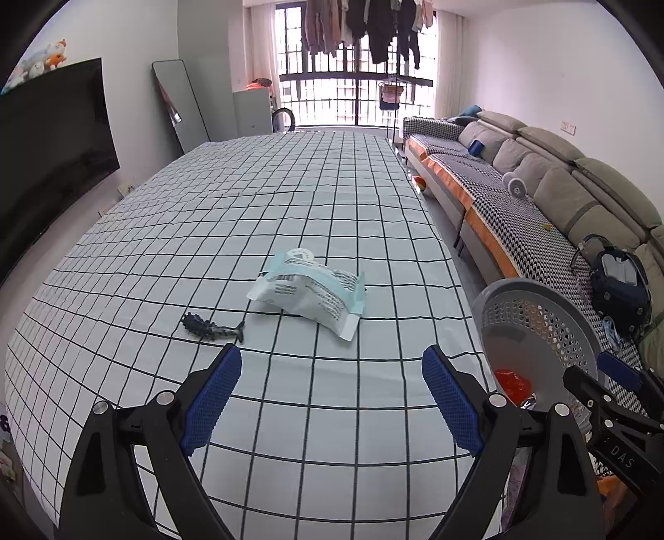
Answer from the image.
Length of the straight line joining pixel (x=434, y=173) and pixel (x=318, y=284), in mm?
1842 millimetres
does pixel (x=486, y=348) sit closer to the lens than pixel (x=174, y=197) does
yes
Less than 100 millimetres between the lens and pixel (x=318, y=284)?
no
